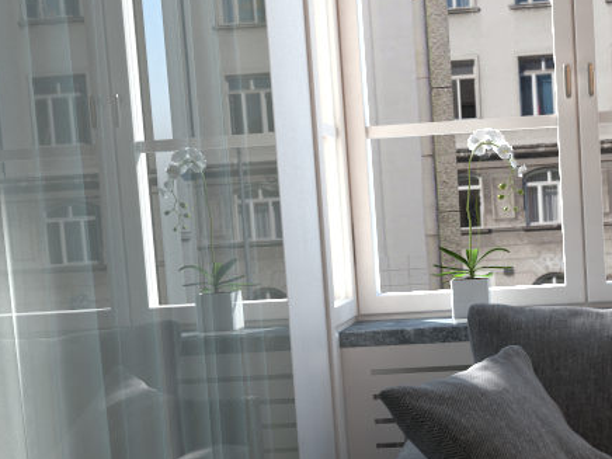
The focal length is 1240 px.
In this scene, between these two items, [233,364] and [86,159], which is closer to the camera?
[86,159]

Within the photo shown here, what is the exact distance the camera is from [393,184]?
6150 centimetres

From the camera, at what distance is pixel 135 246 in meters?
1.85

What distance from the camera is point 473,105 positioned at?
60908mm

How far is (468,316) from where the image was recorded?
313cm

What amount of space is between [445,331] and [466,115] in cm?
5845

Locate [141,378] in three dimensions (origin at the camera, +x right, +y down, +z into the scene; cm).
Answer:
(-24, 22, 182)

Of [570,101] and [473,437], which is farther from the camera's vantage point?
[570,101]

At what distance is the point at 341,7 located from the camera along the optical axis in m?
3.74

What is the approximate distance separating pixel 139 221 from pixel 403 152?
5975cm

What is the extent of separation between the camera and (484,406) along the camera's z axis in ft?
8.81

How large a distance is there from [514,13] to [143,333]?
196 feet

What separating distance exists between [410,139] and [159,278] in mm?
59628

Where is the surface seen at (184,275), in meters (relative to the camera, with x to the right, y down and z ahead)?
(-0.20, 0.08, 2.07)

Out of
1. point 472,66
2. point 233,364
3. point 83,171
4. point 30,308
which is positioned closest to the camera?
point 30,308

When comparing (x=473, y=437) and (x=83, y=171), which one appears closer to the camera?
(x=83, y=171)

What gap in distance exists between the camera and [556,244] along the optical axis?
59098 millimetres

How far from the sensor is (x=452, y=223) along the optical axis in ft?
198

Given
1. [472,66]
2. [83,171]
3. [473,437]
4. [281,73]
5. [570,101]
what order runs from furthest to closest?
1. [472,66]
2. [570,101]
3. [281,73]
4. [473,437]
5. [83,171]

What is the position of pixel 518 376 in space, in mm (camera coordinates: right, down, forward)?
(495, 342, 2857)

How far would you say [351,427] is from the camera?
3444 millimetres

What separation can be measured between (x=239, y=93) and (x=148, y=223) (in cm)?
68

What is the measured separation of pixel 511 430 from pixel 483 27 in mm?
59325
